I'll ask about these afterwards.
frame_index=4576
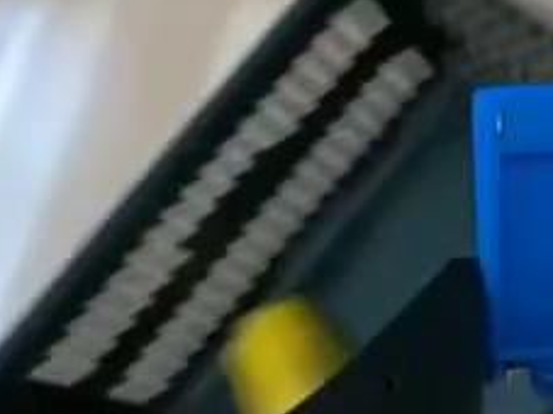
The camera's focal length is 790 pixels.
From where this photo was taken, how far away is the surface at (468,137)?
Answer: about 0.213 meters
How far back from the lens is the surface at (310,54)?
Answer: about 0.192 meters
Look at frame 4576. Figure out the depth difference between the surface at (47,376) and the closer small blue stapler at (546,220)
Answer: about 0.116 meters
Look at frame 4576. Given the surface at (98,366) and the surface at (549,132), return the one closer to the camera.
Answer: the surface at (549,132)
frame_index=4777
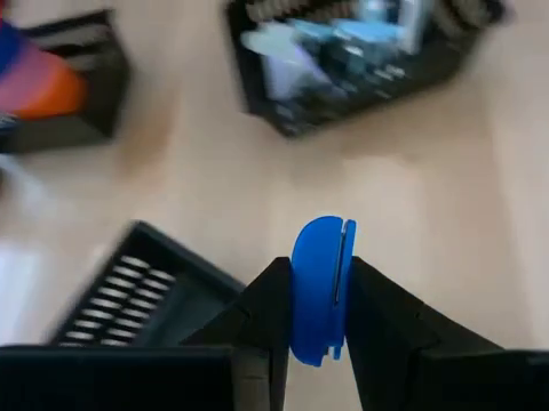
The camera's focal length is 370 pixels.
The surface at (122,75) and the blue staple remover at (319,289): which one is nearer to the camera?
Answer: the blue staple remover at (319,289)
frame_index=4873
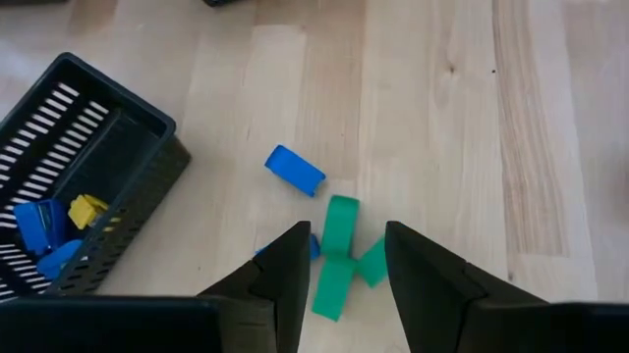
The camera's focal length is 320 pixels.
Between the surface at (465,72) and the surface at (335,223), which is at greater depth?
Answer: the surface at (465,72)
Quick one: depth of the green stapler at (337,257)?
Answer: about 0.191 meters
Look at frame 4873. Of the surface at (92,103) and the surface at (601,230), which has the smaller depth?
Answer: the surface at (601,230)
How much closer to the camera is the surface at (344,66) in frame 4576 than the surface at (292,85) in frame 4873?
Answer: 0.049 meters
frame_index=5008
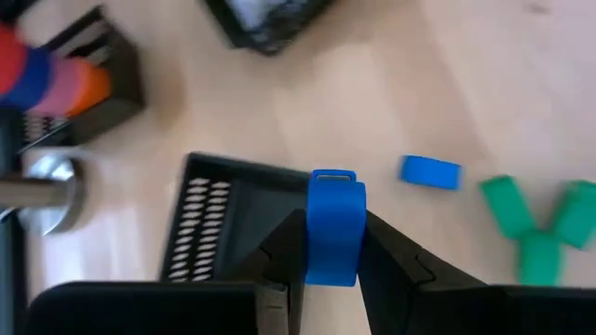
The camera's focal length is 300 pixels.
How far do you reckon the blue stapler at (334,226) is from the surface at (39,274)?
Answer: about 0.452 meters
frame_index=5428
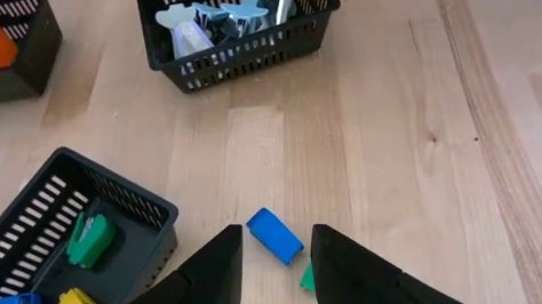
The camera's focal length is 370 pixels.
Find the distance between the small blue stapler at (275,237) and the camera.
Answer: about 0.243 meters
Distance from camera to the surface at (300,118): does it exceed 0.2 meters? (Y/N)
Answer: Y
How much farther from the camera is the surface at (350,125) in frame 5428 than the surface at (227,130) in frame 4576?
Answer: 0.111 meters
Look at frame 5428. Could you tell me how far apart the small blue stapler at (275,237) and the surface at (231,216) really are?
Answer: about 0.045 meters
